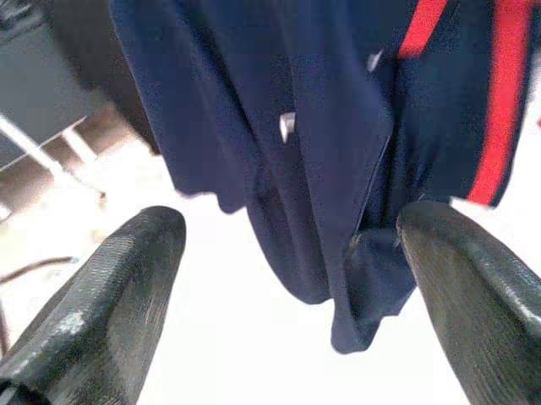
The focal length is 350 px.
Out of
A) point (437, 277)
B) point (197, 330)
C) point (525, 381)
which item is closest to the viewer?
point (525, 381)

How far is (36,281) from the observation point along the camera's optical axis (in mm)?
1043

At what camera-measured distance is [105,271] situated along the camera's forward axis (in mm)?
66

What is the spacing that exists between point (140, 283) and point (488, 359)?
0.069 m

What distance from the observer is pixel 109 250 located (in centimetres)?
7.1

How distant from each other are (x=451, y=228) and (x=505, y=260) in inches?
0.58

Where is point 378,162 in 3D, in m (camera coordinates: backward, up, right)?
(-0.157, 0.018, 0.048)

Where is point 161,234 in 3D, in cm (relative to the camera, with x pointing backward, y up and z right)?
(-8.3, -0.8, -2.7)

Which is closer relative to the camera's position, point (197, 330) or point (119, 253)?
point (119, 253)

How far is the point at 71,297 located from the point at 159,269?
0.065 feet

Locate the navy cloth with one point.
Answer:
(321, 143)

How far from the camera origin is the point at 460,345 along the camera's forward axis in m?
0.074

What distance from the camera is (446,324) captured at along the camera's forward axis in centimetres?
8.1

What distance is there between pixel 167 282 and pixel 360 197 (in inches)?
4.44

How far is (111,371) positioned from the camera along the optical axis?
6.1 centimetres

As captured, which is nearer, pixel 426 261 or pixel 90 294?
pixel 90 294

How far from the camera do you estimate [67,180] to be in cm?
87.3

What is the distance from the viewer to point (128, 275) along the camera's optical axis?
0.068 meters
